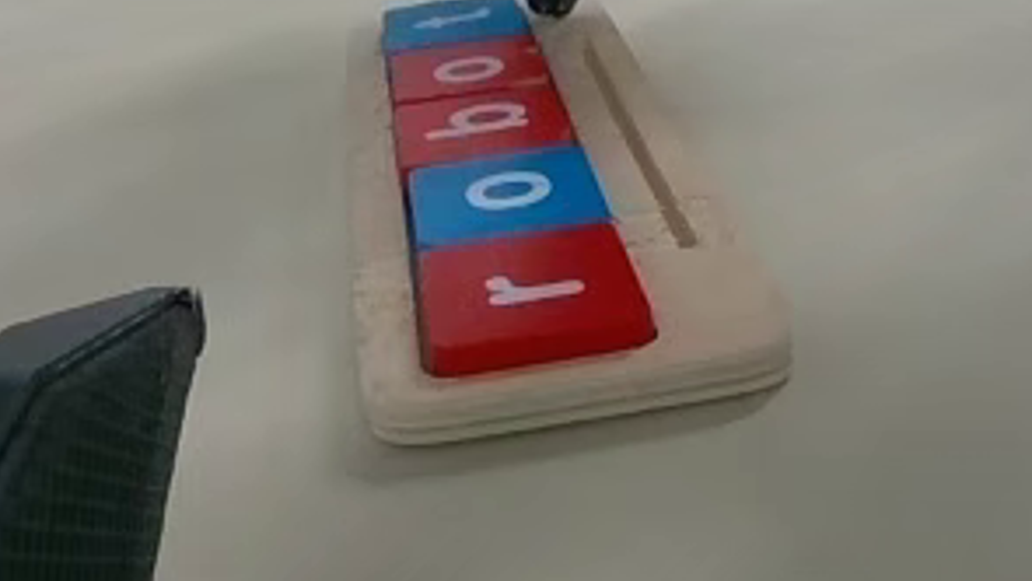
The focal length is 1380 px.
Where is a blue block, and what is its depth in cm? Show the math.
Location: (536, 190)
Edge pixels: (410, 209), (597, 182)
Span in the image = sqrt((597 - 410)^2 + (209 - 182)^2) = 189 px
Actual span ≈ 3.1 cm
Depth = focal length * actual span / span in the image = 1380 * 3.1 / 189 = 22.6 cm
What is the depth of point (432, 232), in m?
0.22
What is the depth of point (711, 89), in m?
0.28
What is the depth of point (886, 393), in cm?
18.6
